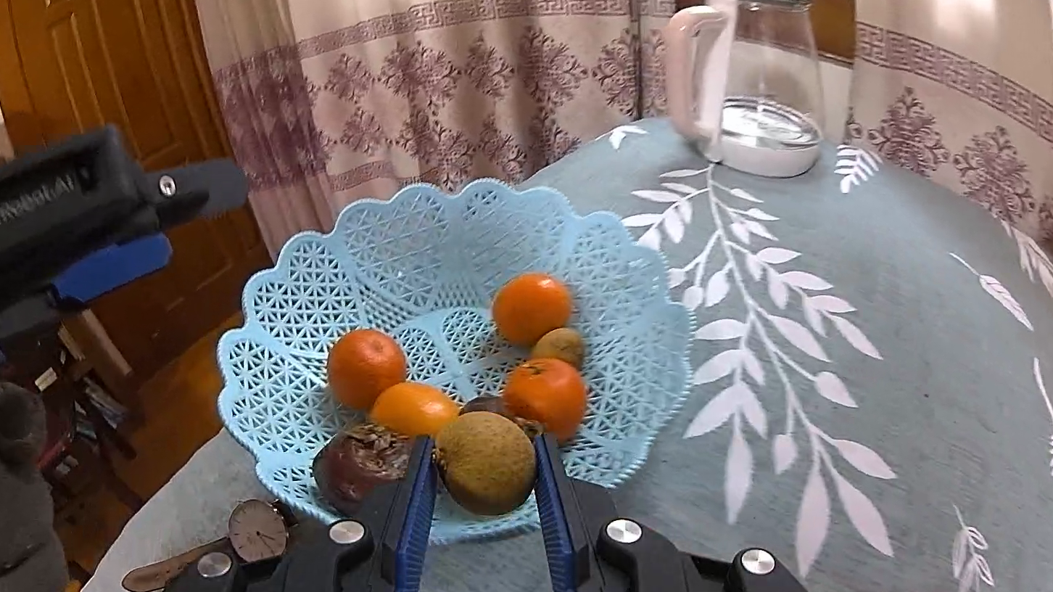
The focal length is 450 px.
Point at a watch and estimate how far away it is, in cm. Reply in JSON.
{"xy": [259, 529], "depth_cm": 17.1}
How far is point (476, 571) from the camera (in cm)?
16.2
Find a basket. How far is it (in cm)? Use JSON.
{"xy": [415, 260], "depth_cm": 27.3}
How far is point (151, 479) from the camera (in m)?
1.089
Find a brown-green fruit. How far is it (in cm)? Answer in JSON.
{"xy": [486, 464], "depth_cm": 10.5}
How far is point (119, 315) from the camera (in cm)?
128.3
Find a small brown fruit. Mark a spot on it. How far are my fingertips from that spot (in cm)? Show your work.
Where the fingertips would meet: at (488, 457), depth ≈ 12.9 cm
Small brown fruit: at (559, 347), depth ≈ 21.1 cm
Forward = object depth - fingertip depth = 21.1 - 12.9 = 8.2 cm
Right of the fingertips ≈ 3.4 cm
Down from the fingertips ≈ -3.0 cm
Straight-line distance = √(forward² + right² + down²) = √(8.2² + 3.4² + (-3.0)²) = 9.4 cm
